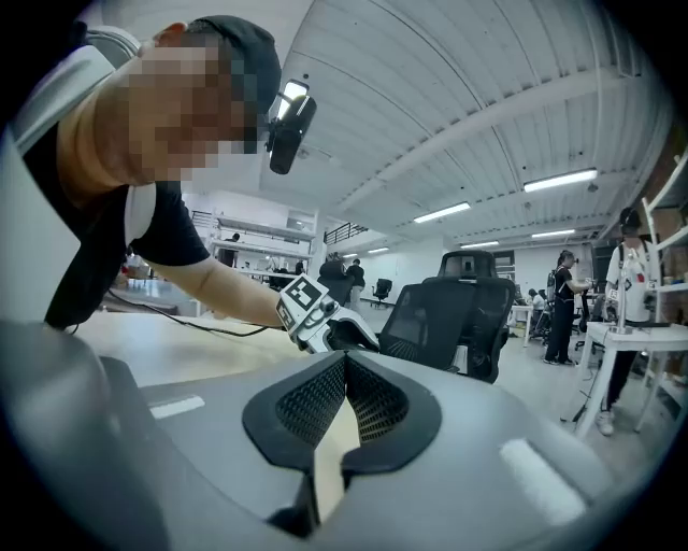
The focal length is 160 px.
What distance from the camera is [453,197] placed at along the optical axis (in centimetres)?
281.5

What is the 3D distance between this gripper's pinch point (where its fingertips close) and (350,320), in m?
0.212

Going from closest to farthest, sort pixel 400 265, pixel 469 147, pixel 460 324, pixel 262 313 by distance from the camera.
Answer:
pixel 262 313 < pixel 460 324 < pixel 469 147 < pixel 400 265

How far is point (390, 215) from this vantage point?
4.032 m

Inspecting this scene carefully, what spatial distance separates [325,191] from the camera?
3156mm

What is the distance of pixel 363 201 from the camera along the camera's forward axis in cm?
346.0

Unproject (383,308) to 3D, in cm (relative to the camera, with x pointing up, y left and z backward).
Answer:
(-125.2, -128.9, -540.8)

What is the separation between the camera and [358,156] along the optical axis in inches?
84.41

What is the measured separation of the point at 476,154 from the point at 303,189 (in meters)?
3.151

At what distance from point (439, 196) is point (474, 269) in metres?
2.991

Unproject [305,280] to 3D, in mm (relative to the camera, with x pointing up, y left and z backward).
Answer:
(-16, 79, -312)

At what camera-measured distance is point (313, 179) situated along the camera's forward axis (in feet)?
9.041

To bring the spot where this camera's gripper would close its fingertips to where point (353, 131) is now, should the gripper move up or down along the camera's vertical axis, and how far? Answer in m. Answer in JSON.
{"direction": "up", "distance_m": 1.856}

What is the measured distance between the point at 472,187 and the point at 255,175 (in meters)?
3.937

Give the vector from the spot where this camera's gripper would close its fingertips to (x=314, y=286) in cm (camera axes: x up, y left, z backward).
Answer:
(2.4, 5.5, -20.6)

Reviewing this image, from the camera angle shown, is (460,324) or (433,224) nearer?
(460,324)

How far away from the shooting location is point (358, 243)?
5.475m

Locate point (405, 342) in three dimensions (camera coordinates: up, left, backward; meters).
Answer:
(-0.373, -0.316, -0.782)

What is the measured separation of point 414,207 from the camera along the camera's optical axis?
3.444 metres

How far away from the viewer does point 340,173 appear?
8.482 ft

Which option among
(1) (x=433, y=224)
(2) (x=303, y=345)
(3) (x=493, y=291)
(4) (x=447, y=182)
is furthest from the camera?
(1) (x=433, y=224)

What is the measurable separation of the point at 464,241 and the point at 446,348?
5664mm

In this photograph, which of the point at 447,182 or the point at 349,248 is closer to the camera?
the point at 447,182

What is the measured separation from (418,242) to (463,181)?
2807mm

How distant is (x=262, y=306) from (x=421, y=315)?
2.424 ft

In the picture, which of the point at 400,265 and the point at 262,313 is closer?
the point at 262,313

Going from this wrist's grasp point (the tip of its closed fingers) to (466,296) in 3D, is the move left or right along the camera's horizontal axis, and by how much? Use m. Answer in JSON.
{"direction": "right", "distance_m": 0.537}
